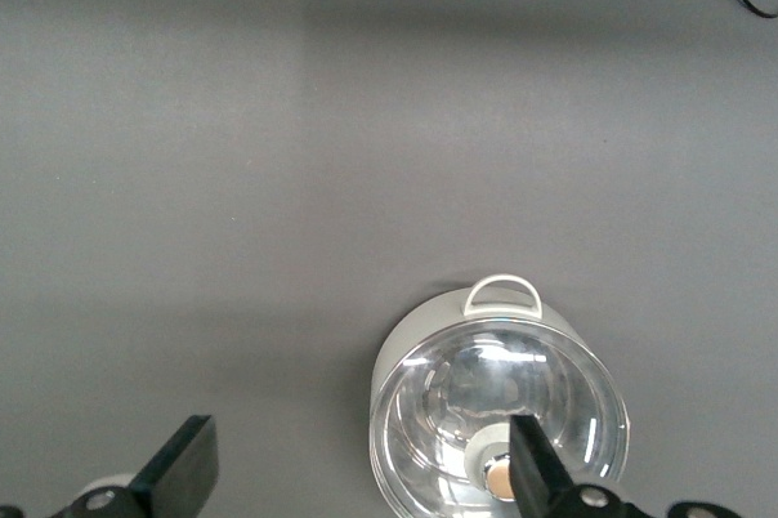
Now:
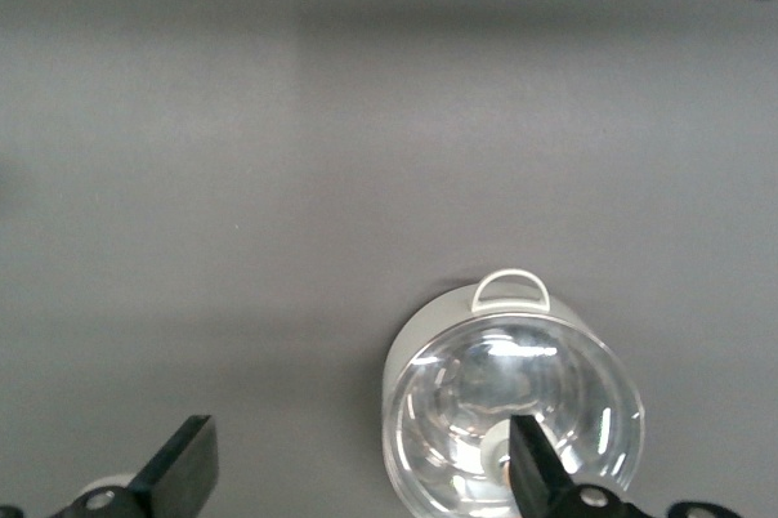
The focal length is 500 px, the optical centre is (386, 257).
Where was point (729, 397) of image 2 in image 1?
[715, 412]
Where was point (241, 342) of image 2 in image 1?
[232, 334]
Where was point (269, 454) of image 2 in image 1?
[255, 447]
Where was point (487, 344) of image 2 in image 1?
[478, 348]
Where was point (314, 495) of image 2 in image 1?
[298, 491]
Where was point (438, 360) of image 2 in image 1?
[428, 361]
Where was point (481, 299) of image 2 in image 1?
[473, 303]
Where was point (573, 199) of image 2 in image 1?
[571, 207]
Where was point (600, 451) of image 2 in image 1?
[586, 460]
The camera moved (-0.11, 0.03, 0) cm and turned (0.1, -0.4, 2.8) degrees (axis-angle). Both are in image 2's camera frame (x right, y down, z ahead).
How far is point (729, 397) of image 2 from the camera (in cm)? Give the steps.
Match in image 1: (715, 412)
Lens distortion: small
Corrected for the turn = (715, 412) rotated by (-0.1, 0.4, -2.8) degrees = (727, 397)
Shift in x = 727 - 729 = -2 px, too small to triangulate
Depth ~ 58.7 cm
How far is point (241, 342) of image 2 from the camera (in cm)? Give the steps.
Match in image 1: (232, 334)
Lens distortion: small
Corrected for the turn = (232, 334) rotated by (-0.1, 0.4, -2.8) degrees = (240, 342)
Shift in x = 240 - 241 = -1 px, too small to triangulate
Depth ~ 58.8 cm
